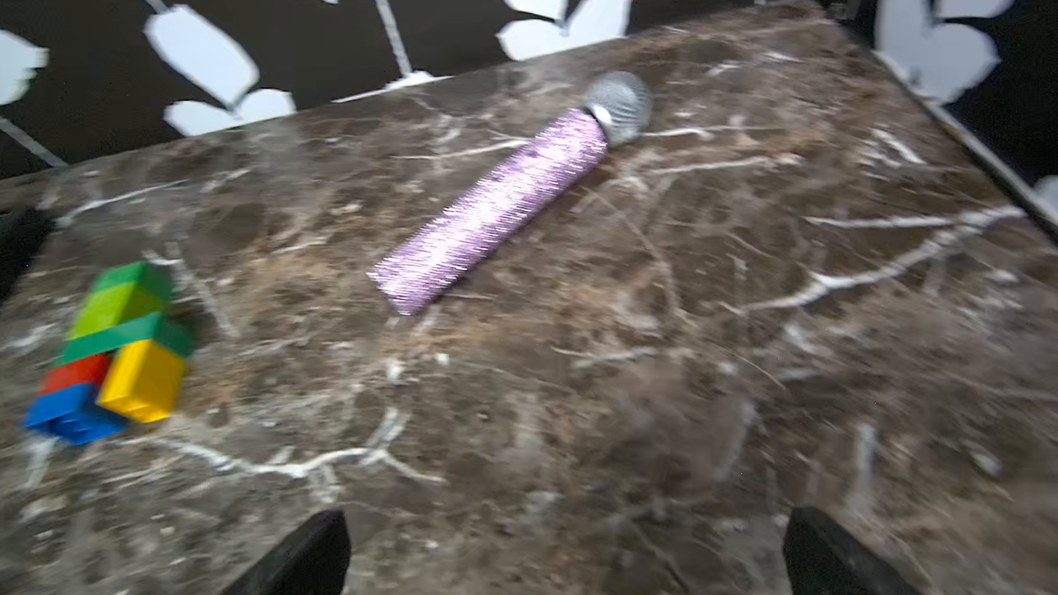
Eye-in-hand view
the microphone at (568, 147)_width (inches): 1.6
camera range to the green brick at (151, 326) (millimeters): 289
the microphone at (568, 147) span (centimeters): 23.4
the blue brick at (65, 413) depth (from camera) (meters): 0.260
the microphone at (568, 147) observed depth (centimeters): 31.2
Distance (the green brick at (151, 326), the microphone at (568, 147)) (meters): 0.300
